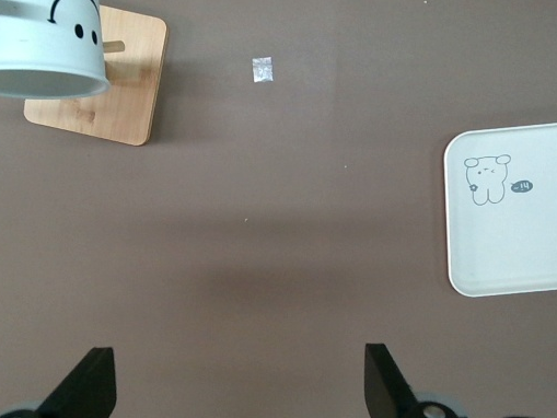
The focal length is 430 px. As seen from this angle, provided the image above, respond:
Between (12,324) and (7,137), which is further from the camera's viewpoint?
(12,324)

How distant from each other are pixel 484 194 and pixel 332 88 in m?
0.241

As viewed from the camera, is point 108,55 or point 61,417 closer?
point 61,417

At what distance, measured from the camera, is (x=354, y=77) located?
0.530m

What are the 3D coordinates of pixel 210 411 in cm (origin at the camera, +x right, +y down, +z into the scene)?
(-9.7, 28.8, 60.7)

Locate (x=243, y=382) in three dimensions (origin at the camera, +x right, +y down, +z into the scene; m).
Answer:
(-0.049, 0.243, 0.599)

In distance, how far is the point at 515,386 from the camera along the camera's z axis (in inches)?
23.69

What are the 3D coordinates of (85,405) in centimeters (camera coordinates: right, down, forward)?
(-5.8, 5.9, 12.7)

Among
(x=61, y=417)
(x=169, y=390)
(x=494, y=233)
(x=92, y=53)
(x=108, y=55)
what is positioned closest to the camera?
(x=61, y=417)

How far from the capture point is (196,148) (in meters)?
0.544

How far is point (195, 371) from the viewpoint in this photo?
23.49 inches

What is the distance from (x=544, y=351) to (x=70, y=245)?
664 mm

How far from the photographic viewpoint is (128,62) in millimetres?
516

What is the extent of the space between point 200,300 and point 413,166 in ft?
1.093

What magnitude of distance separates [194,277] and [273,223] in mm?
130

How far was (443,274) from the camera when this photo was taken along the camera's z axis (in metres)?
0.574

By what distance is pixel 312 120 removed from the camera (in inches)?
21.24

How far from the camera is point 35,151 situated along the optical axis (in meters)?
0.544

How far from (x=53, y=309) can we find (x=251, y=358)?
28.2 cm

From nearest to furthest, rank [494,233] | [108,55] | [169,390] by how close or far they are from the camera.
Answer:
[108,55] → [494,233] → [169,390]

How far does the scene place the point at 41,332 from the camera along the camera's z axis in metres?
0.586

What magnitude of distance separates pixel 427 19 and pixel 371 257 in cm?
31.0
